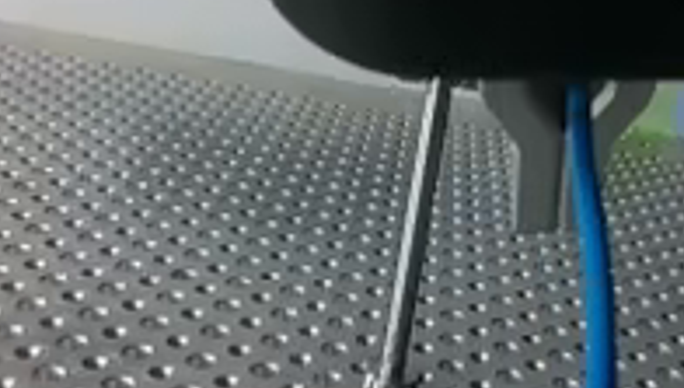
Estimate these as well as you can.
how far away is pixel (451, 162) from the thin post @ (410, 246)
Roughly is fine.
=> 0.26 m
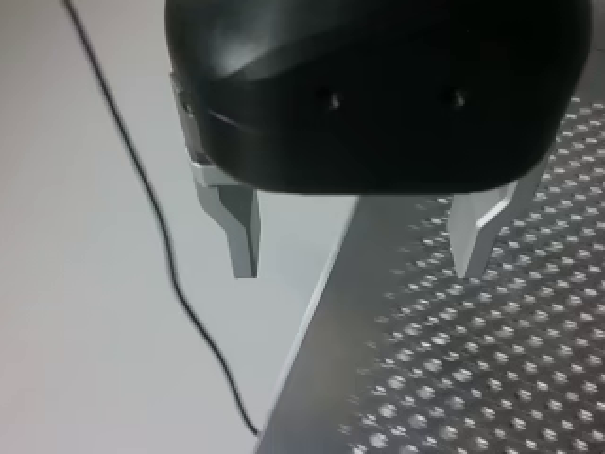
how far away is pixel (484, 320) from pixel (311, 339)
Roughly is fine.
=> 0.12 m
